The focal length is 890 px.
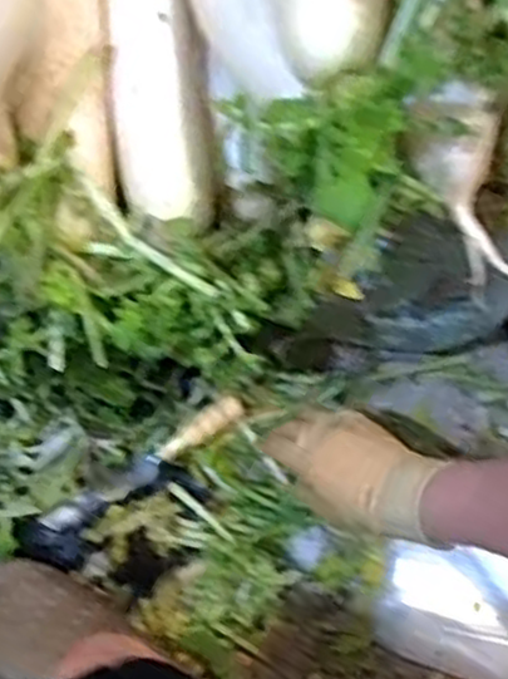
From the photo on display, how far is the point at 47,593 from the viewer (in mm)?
724

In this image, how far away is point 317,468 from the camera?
66.0 cm

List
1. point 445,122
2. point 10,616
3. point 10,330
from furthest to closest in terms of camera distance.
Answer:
point 10,616 > point 10,330 > point 445,122

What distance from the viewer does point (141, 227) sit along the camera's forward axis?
546 millimetres

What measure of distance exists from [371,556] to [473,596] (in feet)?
0.30

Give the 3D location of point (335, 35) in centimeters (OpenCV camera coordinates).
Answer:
(4.0, -15.2, 45.2)

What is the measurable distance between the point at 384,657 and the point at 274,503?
0.16 metres

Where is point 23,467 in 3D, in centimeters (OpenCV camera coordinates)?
(-21.1, 11.7, 79.4)

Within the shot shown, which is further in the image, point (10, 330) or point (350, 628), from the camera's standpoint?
point (350, 628)

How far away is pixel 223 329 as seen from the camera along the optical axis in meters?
0.56

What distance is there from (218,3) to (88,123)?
10.9 centimetres

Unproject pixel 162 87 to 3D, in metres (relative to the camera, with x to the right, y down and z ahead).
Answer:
(-0.058, -0.158, 0.554)

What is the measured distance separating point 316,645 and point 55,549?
0.791ft

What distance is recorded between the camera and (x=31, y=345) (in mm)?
548

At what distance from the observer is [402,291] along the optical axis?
687 millimetres

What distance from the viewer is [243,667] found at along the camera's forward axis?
75.6 cm

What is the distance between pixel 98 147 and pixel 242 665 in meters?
0.46

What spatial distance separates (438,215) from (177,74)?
185mm

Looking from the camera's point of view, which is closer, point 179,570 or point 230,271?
point 230,271

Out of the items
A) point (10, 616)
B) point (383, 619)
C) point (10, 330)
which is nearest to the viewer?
point (10, 330)

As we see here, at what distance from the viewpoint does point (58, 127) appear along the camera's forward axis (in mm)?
545

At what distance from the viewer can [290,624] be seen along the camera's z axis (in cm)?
77.2

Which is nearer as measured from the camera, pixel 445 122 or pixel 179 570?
pixel 445 122
